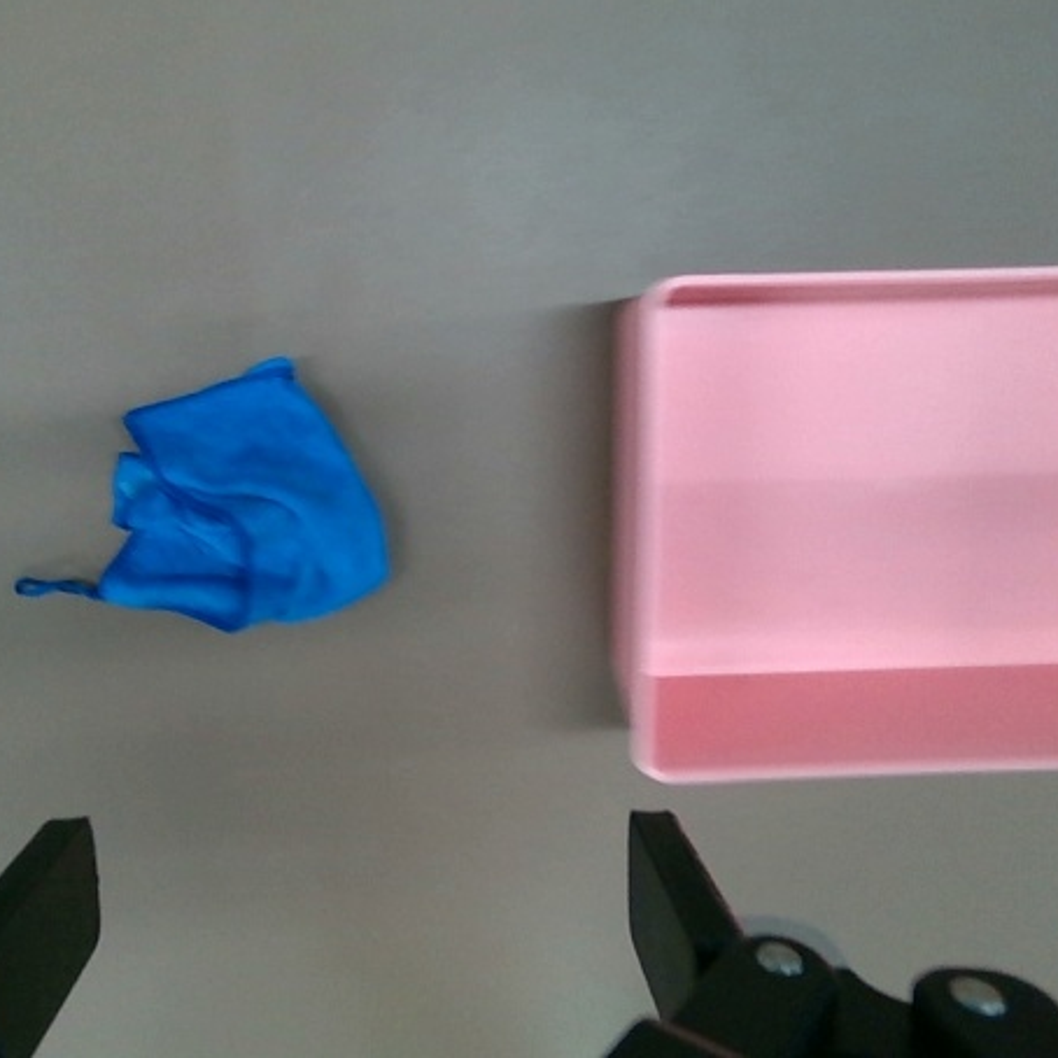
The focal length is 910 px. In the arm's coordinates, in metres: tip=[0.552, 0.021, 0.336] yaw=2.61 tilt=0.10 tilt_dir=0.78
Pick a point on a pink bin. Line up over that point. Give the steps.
Pink bin: at (891, 544)
Where the gripper would land: (412, 478)
Error right in the image ≈ 0.271 m
Error up in the image ≈ -0.039 m
Image right, in the arm's axes = (cos(yaw), sin(yaw)) = (cos(2.61), sin(2.61)) = (-0.862, 0.507)
Image up, in the arm's axes = (-sin(yaw), cos(yaw)) = (-0.507, -0.862)
Move = error right * image right + error up * image up = 0.271 * (-0.862, 0.507) + (-0.039) * (-0.507, -0.862) = (-0.214, 0.171) m
Goal = tip + move = (0.552, 0.021) + (-0.214, 0.171) = (0.338, 0.192) m
Distance to move = sqrt((-0.214)^2 + 0.171^2) = 0.274 m
Lined up to begin with (within 0.02 m)? 0.274 >= 0.02, so no
